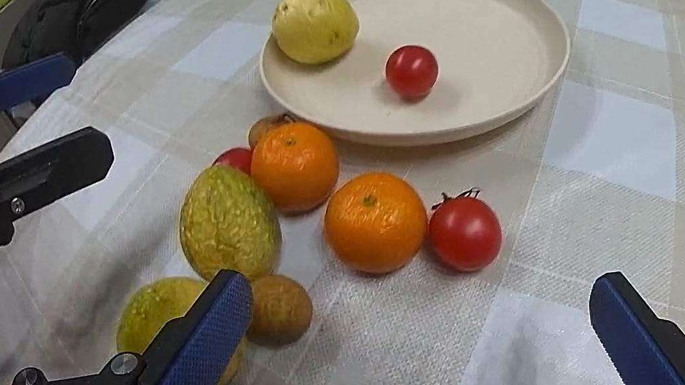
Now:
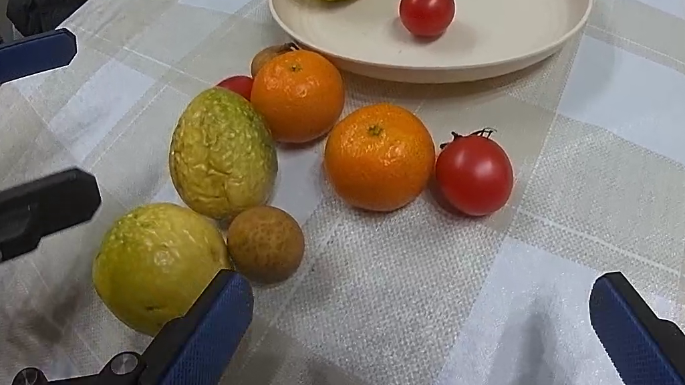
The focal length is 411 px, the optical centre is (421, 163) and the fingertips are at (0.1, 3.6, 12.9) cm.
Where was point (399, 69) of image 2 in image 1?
[388, 135]
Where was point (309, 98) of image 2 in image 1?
[305, 170]
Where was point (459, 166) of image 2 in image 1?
[450, 227]
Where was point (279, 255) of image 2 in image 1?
[290, 320]
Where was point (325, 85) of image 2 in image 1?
[320, 156]
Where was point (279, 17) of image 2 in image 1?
[269, 86]
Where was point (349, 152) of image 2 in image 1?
[347, 222]
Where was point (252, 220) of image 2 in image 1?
[262, 290]
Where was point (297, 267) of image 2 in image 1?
[307, 328]
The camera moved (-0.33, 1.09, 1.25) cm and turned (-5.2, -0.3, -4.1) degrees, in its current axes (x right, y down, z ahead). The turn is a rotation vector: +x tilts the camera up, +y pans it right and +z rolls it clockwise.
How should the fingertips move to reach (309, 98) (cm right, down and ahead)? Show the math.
In image 1: (305, 170)
Lens distortion: too large to triangulate
Depth by eye ≈ 17.4 cm
Right of the camera ≈ -4.9 cm
Down from the camera ≈ -2.9 cm
Offset = (right, down, depth) - fingertips = (-4.9, -2.9, 17.4) - (0.1, 3.6, 12.9) = (-5.0, -6.5, 4.5) cm
Between the fingers? no
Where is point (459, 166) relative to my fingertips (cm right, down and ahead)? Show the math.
In image 1: (450, 227)
Lens distortion: small
Without the rotation = (450, 227) rotated by (5.2, 0.3, 4.1) degrees = (449, 191)
Parallax in y = 191 - 166 = 25 px
Pixels from centre = 191 - 163 = 28 px
Depth = (focal length * move down - pixels from centre * move ahead) / parallax = (411 * 1.09 - 28 * 1.25) / 25 = (447.99 - 35) / 25 = 412.99 / 25 = 16.5 cm
Right of the camera = (x - centre x) * depth / focal length = (459 - 421) * 16.5 / 411 = 1.5 cm
Down from the camera = (y - centre y) * depth / focal length = (166 - 163) * 16.5 / 411 = 0.1 cm
Offset = (right, down, depth) - fingertips = (1.5, 0.1, 16.5) - (0.1, 3.6, 12.9) = (1.4, -3.5, 3.6) cm
Between the fingers? no
